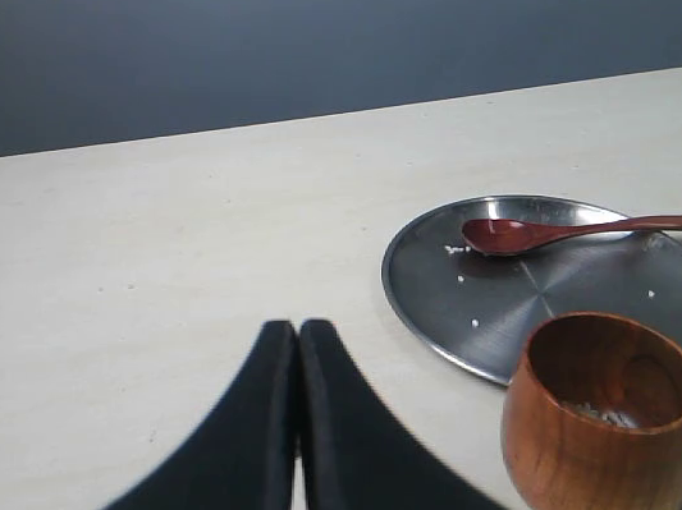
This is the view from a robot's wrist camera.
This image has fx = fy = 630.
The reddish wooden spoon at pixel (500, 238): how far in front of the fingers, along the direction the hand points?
31.3 centimetres.
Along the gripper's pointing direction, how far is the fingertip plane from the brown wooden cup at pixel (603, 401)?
14.1 centimetres.
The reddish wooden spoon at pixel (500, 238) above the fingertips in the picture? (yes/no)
Yes.
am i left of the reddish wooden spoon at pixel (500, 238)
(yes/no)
Yes.
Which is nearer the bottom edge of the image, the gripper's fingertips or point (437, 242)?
The gripper's fingertips.
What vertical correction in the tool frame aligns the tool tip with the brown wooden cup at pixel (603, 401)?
11.8 centimetres down.
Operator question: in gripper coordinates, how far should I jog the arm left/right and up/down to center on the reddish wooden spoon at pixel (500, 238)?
14.9 centimetres right, 11.2 centimetres down.
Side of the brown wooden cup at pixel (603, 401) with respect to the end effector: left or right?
Right.
